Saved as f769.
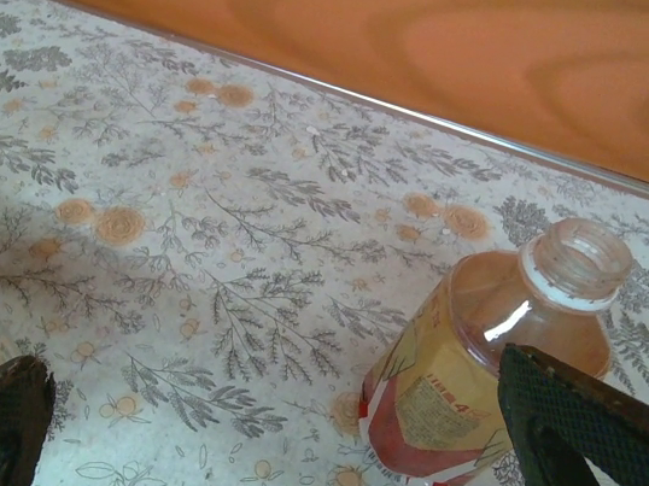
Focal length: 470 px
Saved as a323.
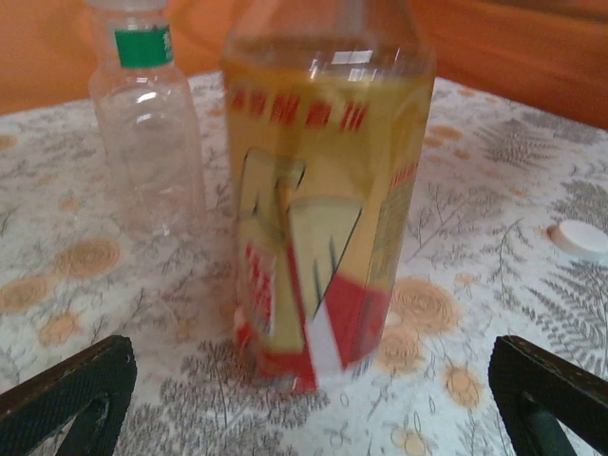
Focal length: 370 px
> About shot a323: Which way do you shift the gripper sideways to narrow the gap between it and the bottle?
left
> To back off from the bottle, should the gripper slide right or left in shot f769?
left
